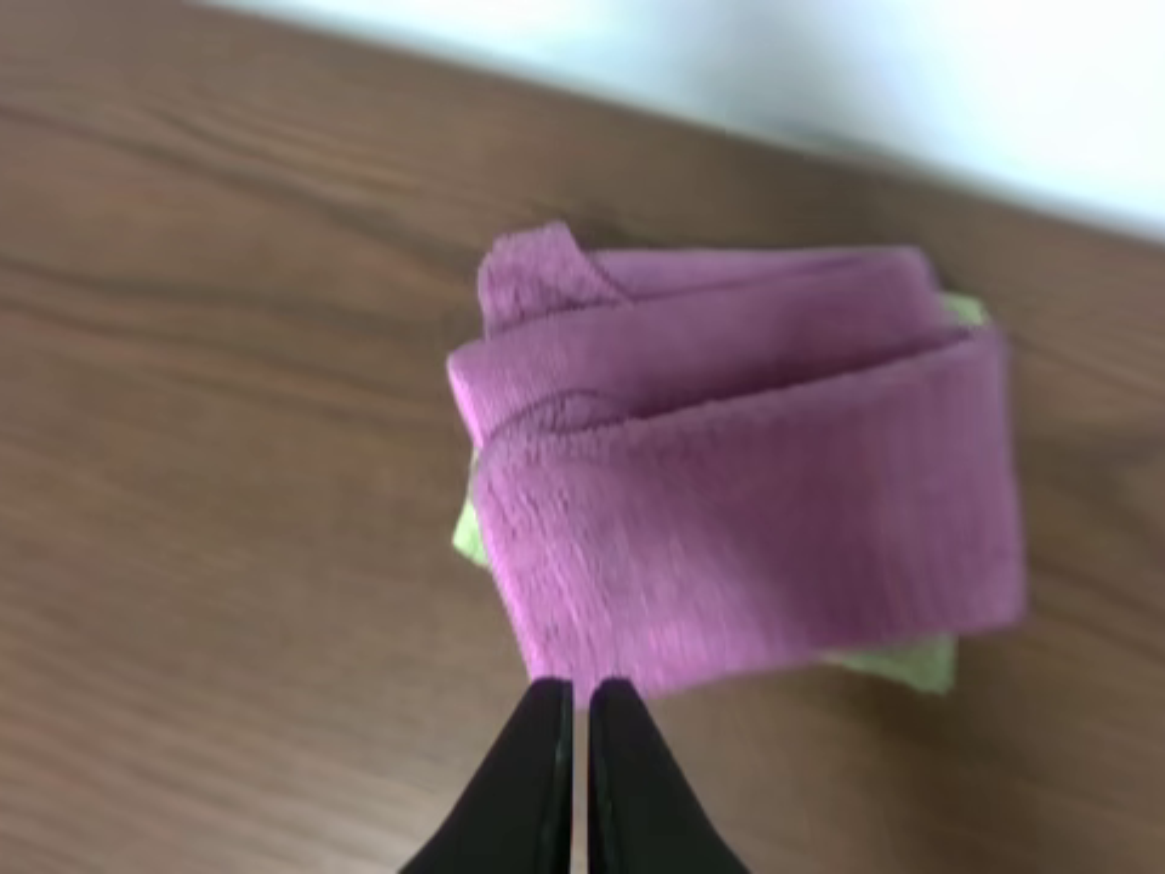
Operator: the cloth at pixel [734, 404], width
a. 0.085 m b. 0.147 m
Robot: b
